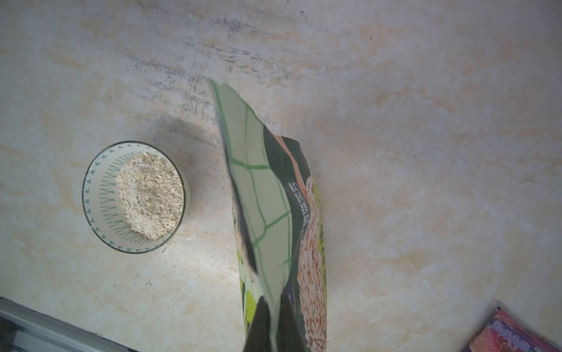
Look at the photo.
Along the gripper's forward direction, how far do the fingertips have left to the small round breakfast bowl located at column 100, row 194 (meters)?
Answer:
The remaining forward travel before the fingers are even with the small round breakfast bowl located at column 100, row 194 is 0.131 meters.
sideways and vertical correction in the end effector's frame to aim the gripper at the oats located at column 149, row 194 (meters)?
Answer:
Aligning the claw with the oats located at column 149, row 194 in the gripper's frame takes 0.151 meters to the left and 0.023 meters down.
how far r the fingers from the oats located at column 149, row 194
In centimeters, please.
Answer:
Straight-line range from the fingertips to the oats located at column 149, row 194: 20.5 centimeters.
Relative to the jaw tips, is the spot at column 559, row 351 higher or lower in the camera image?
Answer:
The spot at column 559, row 351 is lower in the camera image.
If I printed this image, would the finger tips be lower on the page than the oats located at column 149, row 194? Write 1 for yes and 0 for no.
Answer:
1.
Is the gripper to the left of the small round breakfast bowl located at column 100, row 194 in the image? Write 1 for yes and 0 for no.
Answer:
0
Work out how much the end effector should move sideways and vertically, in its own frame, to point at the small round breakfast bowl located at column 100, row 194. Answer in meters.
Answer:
To center the small round breakfast bowl located at column 100, row 194 on the tool axis, the gripper moves 0.204 meters to the left and 0.020 meters down.
